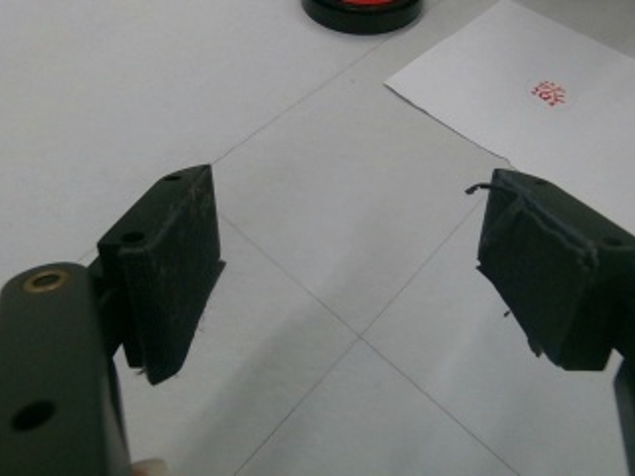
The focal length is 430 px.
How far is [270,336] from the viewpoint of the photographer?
142 millimetres

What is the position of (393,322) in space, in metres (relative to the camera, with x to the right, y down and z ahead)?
(0.026, 0.028, 0.145)

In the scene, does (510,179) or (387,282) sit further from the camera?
(387,282)

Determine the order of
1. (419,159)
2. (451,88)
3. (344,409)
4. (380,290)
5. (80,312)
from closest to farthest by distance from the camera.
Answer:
1. (80,312)
2. (344,409)
3. (380,290)
4. (419,159)
5. (451,88)

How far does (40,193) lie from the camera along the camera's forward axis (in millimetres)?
171

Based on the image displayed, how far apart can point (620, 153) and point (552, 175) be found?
0.036 meters

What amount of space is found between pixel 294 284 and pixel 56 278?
3.39 inches

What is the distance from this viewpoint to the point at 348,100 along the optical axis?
20.1cm

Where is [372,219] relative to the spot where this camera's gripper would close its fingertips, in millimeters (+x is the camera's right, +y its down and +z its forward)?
(15, -3, 59)

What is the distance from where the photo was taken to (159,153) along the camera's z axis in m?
0.183

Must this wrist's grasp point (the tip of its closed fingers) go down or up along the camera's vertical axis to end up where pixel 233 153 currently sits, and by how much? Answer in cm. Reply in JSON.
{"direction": "up", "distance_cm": 3.1}

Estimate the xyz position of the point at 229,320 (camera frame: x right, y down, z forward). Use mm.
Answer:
(-30, 28, 145)

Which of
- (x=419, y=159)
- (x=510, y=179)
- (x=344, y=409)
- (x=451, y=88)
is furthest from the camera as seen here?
(x=451, y=88)

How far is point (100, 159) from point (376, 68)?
0.134 m

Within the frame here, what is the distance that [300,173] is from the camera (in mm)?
178

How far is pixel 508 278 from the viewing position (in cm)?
9.7

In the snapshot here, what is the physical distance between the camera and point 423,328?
14.4 centimetres

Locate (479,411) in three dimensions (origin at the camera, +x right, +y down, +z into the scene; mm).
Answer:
(49, 53, 130)

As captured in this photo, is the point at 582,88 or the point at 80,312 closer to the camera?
the point at 80,312

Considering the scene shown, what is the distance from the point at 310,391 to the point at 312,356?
11mm

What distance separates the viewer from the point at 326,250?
15.9 centimetres

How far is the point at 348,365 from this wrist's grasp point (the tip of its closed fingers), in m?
0.054

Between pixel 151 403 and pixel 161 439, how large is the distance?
1.1 cm

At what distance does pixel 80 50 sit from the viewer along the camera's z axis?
0.218 meters

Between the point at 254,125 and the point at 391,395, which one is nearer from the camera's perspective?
the point at 391,395

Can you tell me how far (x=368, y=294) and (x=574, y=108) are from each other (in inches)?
5.49

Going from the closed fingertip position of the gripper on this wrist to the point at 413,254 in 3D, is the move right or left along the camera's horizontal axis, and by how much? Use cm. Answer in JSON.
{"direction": "right", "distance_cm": 3.0}
